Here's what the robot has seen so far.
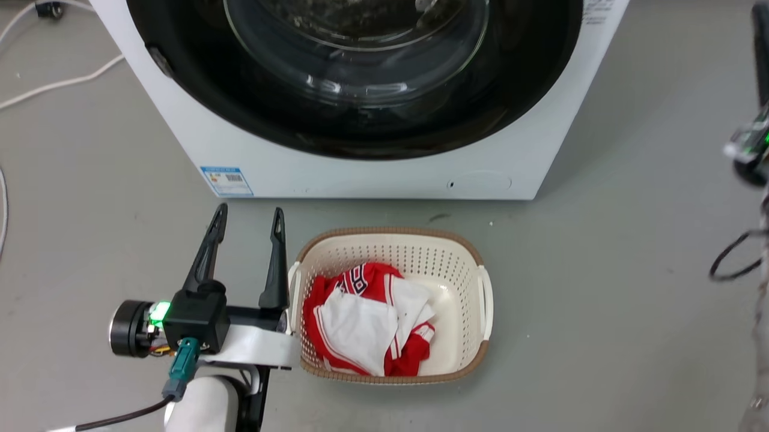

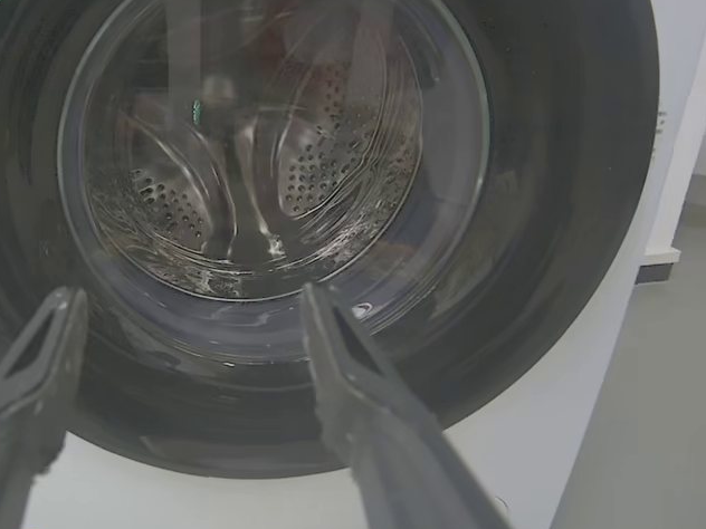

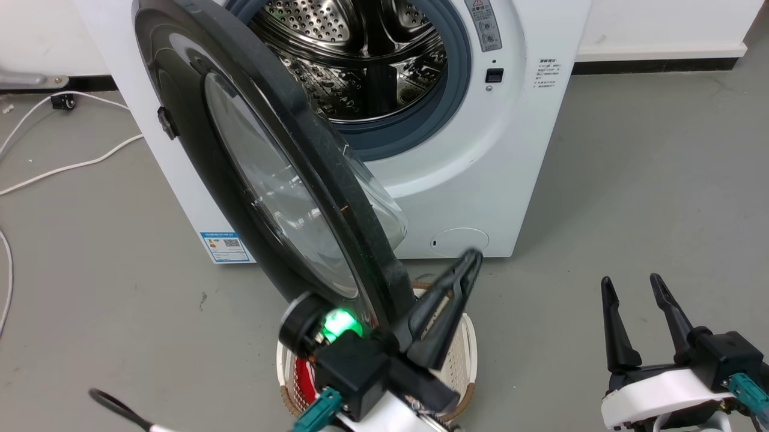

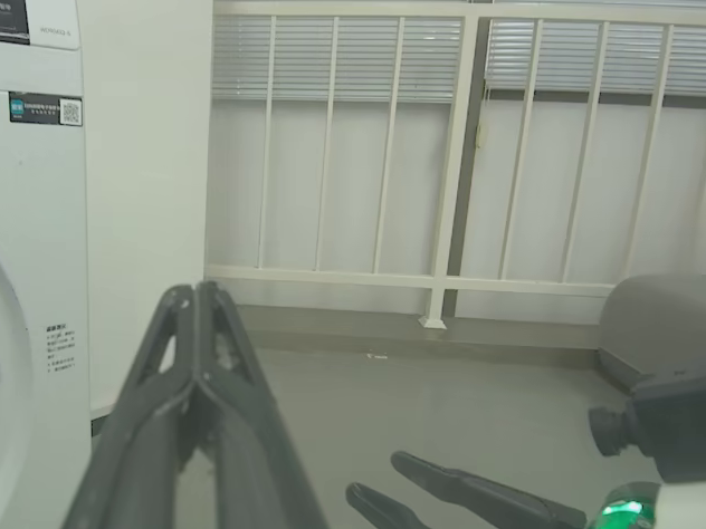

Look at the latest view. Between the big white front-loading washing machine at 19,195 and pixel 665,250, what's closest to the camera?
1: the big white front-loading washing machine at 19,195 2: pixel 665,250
1
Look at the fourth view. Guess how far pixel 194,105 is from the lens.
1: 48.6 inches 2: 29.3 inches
1
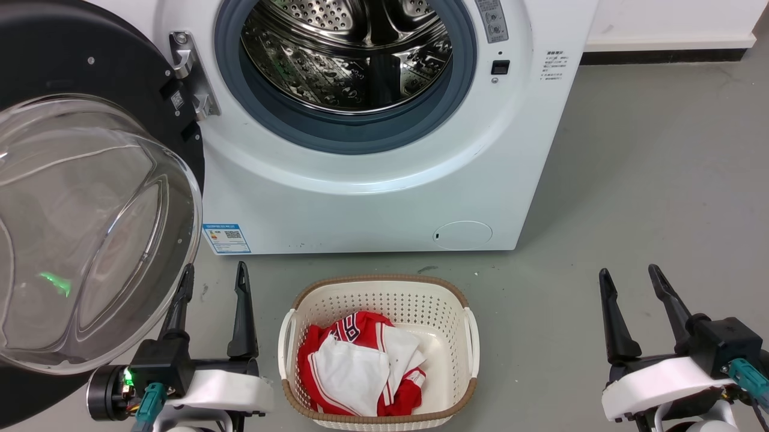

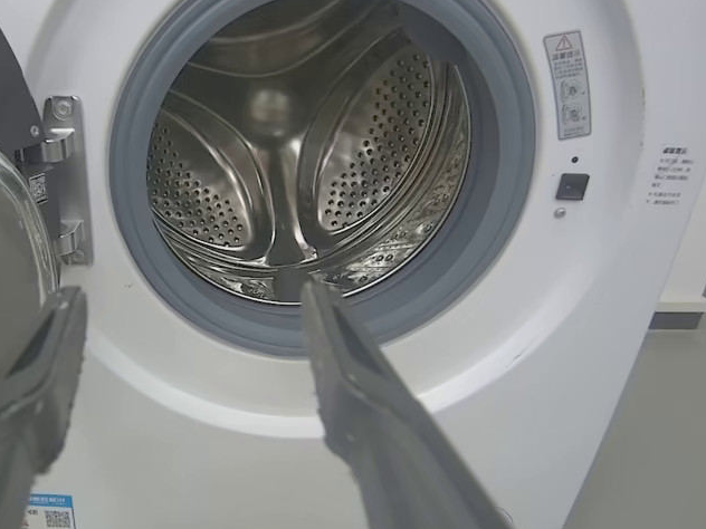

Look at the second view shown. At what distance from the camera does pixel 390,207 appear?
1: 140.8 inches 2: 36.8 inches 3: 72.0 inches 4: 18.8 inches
4
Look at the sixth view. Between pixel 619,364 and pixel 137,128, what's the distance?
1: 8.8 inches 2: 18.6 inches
2
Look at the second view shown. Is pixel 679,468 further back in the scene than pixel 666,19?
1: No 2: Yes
2
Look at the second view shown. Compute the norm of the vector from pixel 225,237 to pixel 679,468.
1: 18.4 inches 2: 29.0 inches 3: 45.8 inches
2
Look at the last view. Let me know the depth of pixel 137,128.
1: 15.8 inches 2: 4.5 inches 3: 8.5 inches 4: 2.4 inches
1
